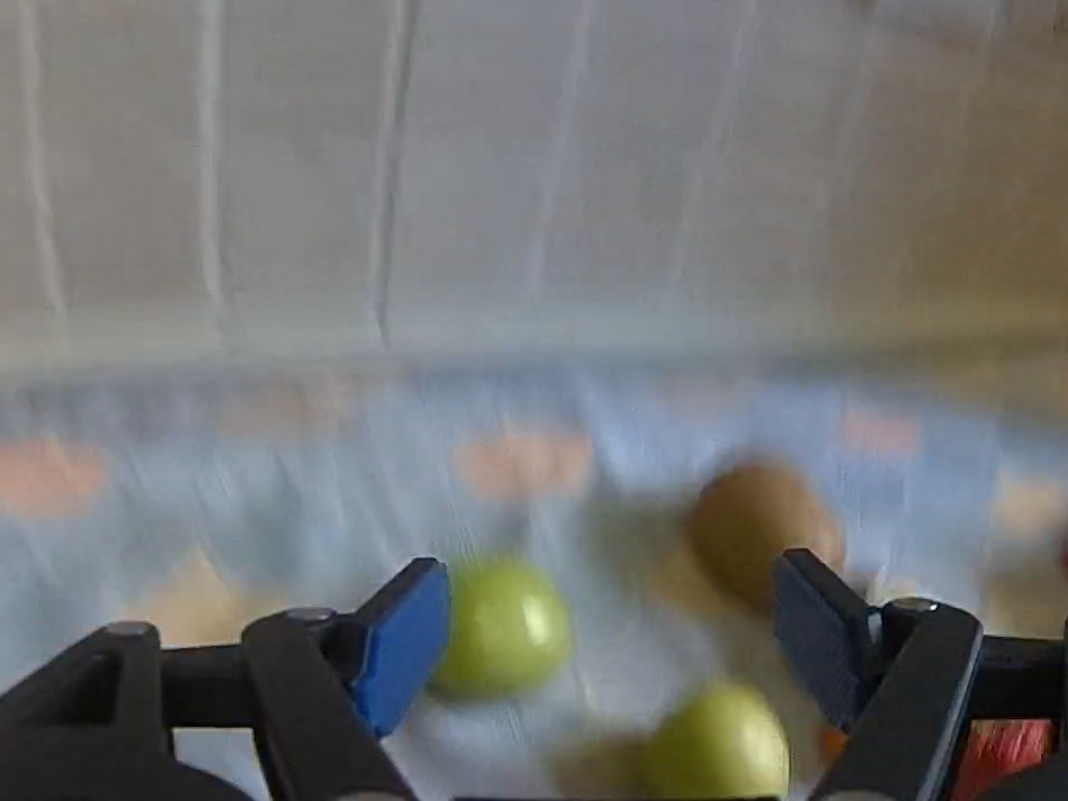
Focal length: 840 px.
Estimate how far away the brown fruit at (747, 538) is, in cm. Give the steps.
Real size ≈ 5.2 cm
Endpoints: (700, 564), (820, 499)
Size in pixels = √((820 - 700)² + (564 - 499)²) = 136 px
Depth = focal length · real size / size in pixels = 840 · 5.2 / 136 = 32.1 cm
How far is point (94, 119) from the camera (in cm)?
26.5
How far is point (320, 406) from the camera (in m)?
0.34
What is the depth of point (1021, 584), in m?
0.36
